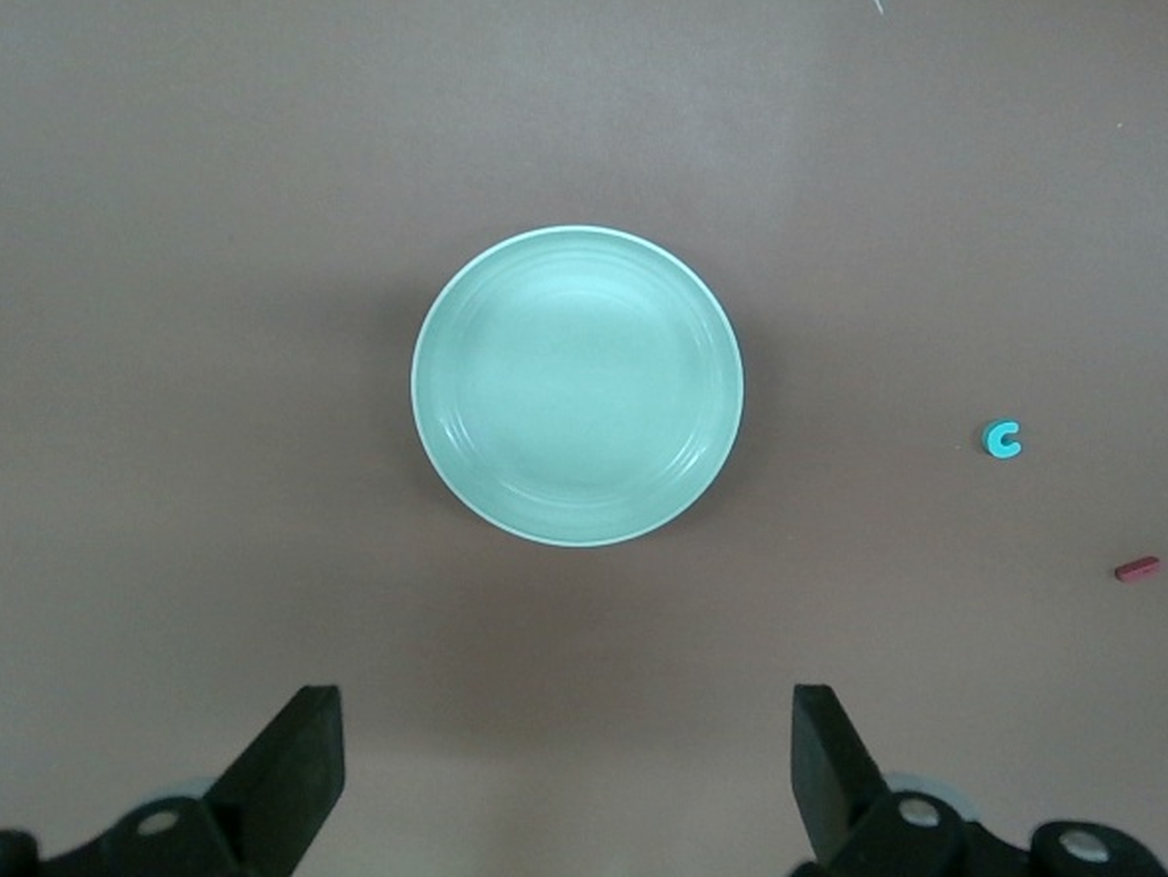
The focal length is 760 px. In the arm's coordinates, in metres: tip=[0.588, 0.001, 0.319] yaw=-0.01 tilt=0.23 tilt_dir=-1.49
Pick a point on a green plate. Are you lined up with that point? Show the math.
Green plate: at (579, 366)
Where the gripper would land: (588, 355)
Gap right in the image ≈ -0.006 m
Gap up in the image ≈ -0.007 m
Image right, in the arm's axes = (cos(yaw), sin(yaw)) = (cos(-0.01), sin(-0.01)) = (1.000, -0.010)
Image up, in the arm's axes = (-sin(yaw), cos(yaw)) = (0.010, 1.000)
Move = gap right × image right + gap up × image up = -0.006 × (1.000, -0.010) + (-0.007) × (0.010, 1.000) = (-0.006, -0.007) m
Goal = tip + move = (0.588, 0.001) + (-0.006, -0.007) = (0.582, -0.006) m
Length of the move = √((-0.006)² + (-0.007)²) = 0.009 m
Lined up (within 0.02 m)? 0.009 < 0.02, so yes
